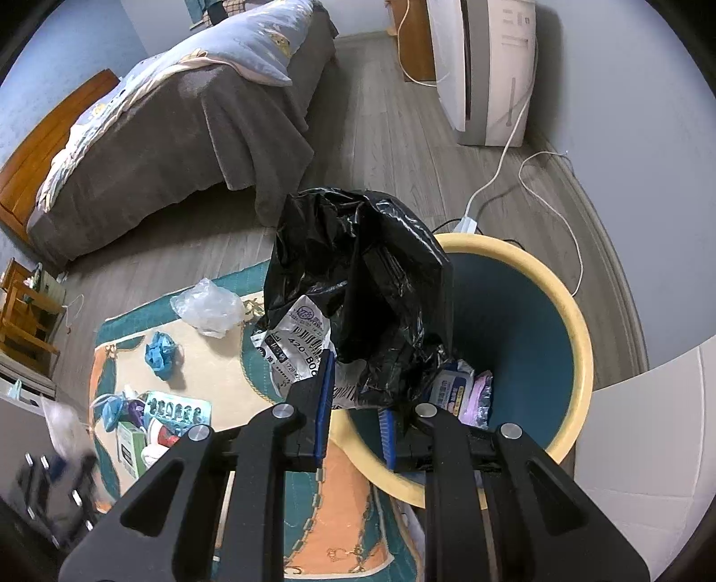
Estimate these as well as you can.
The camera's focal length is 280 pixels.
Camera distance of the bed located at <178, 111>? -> 0.443 meters
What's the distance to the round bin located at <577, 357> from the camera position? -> 0.193 meters
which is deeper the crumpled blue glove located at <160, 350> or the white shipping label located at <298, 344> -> The crumpled blue glove
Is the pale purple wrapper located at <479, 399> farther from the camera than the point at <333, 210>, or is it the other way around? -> The pale purple wrapper located at <479, 399>
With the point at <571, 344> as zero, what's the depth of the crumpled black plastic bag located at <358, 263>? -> -0.111 meters
